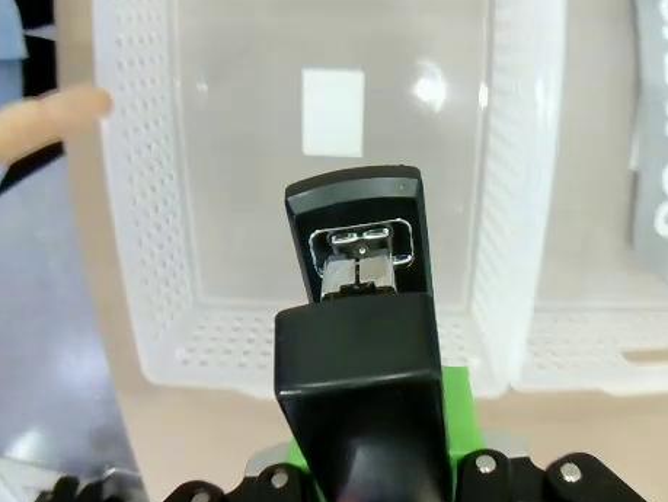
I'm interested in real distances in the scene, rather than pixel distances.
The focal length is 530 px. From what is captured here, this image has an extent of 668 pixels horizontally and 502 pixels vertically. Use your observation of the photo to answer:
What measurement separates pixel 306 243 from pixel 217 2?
8.79 inches

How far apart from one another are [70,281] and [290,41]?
4.528ft

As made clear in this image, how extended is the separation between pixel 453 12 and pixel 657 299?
247 millimetres

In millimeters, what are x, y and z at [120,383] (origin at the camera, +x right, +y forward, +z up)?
(-174, 395, -106)

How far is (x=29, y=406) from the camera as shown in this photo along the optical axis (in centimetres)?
165.8

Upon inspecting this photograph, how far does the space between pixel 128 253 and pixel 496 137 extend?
21.3cm

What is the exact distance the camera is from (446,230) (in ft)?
1.077

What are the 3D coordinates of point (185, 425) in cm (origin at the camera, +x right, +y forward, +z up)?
(-12.3, 40.8, -14.3)

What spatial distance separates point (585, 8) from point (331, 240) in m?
0.253

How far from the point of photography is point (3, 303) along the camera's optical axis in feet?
4.872

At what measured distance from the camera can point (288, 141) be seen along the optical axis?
313 mm

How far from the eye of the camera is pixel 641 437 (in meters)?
0.390

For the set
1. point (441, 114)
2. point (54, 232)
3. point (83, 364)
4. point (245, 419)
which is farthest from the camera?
point (83, 364)

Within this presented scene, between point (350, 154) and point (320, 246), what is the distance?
0.200 meters

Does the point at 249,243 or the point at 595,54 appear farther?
the point at 249,243

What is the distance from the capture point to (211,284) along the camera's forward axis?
0.353 meters

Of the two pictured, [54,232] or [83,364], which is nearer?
[54,232]

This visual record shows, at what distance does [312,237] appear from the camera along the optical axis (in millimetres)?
121

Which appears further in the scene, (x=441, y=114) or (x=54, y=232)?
(x=54, y=232)

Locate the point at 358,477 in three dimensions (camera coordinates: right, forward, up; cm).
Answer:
(0.5, 10.2, -4.7)

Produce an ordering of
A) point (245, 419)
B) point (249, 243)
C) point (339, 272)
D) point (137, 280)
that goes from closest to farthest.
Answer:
1. point (339, 272)
2. point (137, 280)
3. point (249, 243)
4. point (245, 419)

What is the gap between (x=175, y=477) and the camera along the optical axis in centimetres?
43.5

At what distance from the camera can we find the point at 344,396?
0.088 metres
